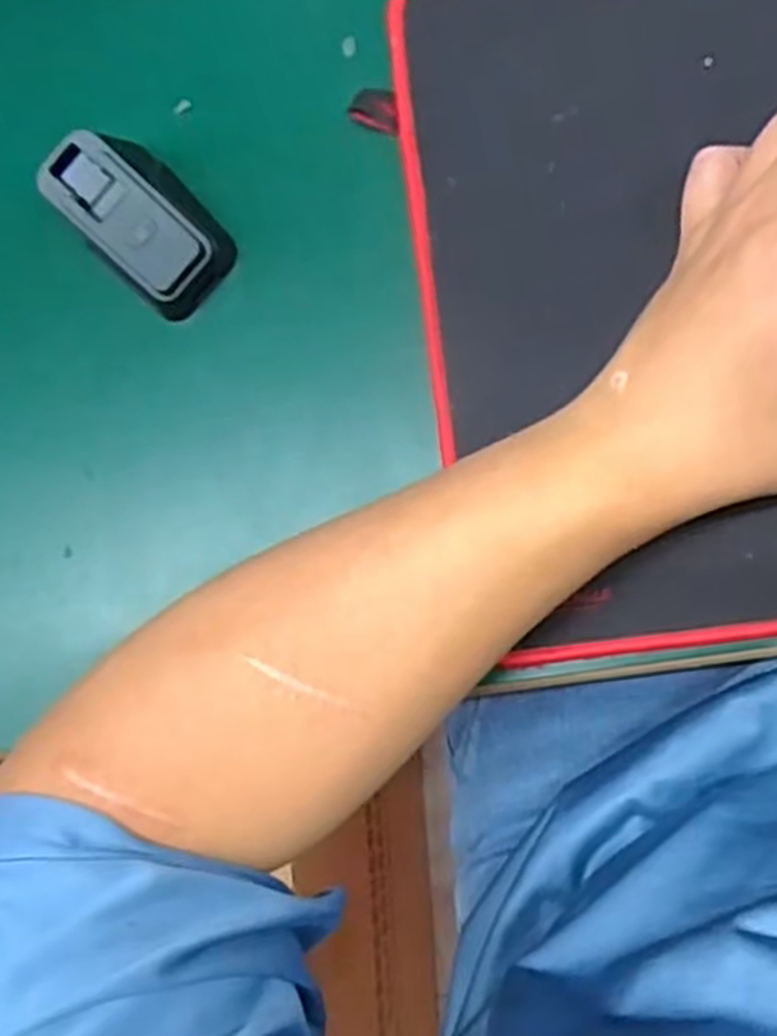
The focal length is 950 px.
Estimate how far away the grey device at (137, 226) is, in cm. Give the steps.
Opposite edges: (61, 141), (212, 292)
True size ≈ 8.3 cm
Apparent size = √((212 - 61)² + (292 - 141)²) = 214 px
Distance from the camera = focal length × true size / apparent size = 950 × 8.3 / 214 = 36.8 cm
